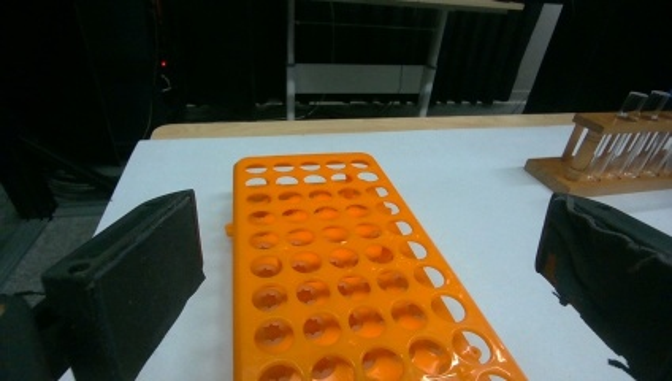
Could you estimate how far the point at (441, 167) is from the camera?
~41.3 centimetres
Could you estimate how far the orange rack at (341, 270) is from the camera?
~19.6 centimetres
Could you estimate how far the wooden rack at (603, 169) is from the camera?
~38.6 centimetres
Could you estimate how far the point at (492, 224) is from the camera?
~32.5 centimetres
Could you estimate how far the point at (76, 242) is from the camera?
~113.4 centimetres
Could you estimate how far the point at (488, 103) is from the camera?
~259.6 centimetres
